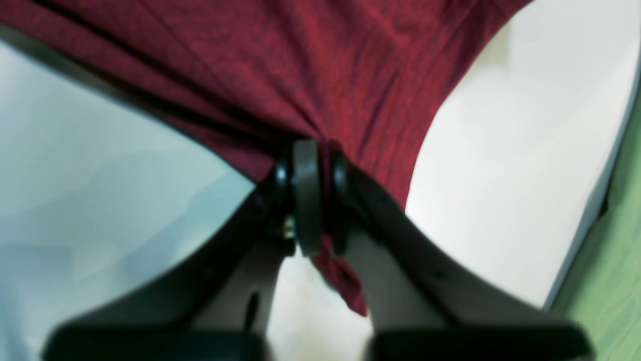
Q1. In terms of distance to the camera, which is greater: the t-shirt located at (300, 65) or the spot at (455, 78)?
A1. spot at (455, 78)

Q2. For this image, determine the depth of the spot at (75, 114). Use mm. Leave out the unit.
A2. 103

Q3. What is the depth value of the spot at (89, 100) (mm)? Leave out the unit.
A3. 104

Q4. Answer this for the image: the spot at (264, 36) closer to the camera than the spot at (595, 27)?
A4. yes

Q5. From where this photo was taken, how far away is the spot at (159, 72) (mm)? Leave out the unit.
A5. 103

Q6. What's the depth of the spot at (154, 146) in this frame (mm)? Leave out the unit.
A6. 113

